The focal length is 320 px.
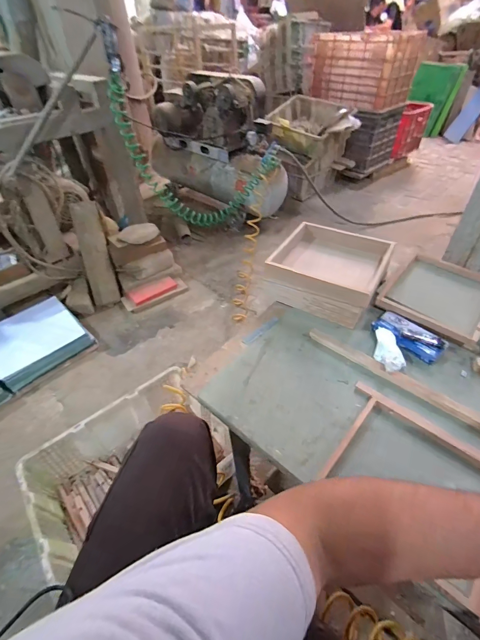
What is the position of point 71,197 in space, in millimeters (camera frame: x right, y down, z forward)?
(-797, -581, 1519)

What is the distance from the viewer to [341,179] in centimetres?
244.7

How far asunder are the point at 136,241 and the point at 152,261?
11.1cm

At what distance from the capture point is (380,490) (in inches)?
10.54

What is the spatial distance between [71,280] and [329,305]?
1.290m

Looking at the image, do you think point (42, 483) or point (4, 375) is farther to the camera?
point (4, 375)

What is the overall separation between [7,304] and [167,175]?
1.413m

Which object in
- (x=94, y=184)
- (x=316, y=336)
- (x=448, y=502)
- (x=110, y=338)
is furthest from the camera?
(x=94, y=184)

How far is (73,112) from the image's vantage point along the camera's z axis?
121.7cm

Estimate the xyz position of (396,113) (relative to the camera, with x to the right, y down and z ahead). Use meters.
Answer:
(1.131, -1.491, 2.318)

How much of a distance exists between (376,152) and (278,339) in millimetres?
2323

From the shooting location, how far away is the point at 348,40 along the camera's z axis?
2.079m

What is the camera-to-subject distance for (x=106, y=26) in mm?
1074

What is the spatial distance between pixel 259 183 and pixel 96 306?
1014 millimetres

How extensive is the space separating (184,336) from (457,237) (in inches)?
42.95

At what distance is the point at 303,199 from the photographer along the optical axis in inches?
87.11

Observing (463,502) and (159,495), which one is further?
(159,495)

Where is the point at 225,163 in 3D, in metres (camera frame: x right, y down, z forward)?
(-0.084, -0.909, 1.863)

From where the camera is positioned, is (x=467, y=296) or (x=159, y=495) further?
(x=467, y=296)

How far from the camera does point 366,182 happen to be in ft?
8.189

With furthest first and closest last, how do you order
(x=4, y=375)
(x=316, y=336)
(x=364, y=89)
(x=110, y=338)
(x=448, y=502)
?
(x=364, y=89)
(x=110, y=338)
(x=4, y=375)
(x=316, y=336)
(x=448, y=502)

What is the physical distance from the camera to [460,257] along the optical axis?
3.811 feet

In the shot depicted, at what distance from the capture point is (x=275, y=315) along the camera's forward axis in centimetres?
73.6
